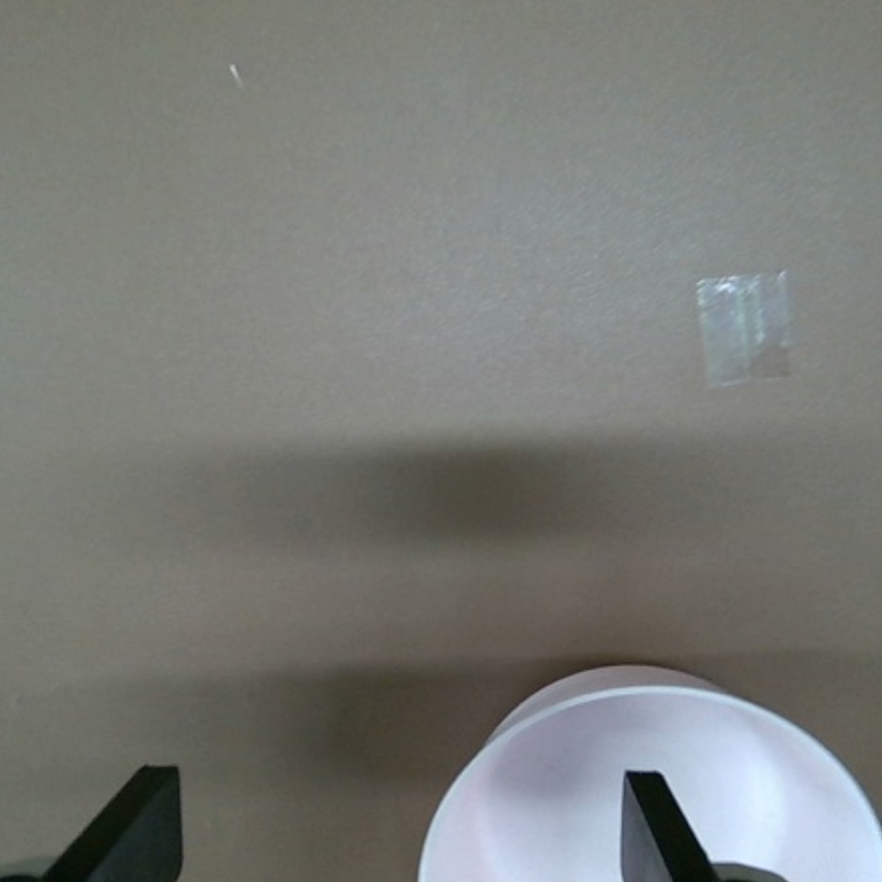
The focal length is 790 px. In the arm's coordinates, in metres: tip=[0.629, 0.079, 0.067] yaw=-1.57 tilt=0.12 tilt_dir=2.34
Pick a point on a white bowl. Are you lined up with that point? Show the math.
White bowl: pixel (519, 866)
Going straight down, the gripper lands at: (440, 653)
Offset right in the picture ≈ 0.024 m
Offset up in the picture ≈ -0.068 m
Picture right, in the arm's axes = (cos(yaw), sin(yaw)) = (cos(-1.57), sin(-1.57)) = (0.001, -1.000)
Picture up, in the arm's axes = (-sin(yaw), cos(yaw)) = (1.000, 0.001)
Move = offset right × picture right + offset up × picture up = 0.024 × (0.001, -1.000) + (-0.068) × (1.000, 0.001) = (-0.068, -0.024) m
Target = tip + move = (0.629, 0.079) + (-0.068, -0.024) = (0.561, 0.055) m
Distance to move = √((-0.068)² + (-0.024)²) = 0.072 m
Lined up (within 0.02 m)? 0.072 ≥ 0.02, so no
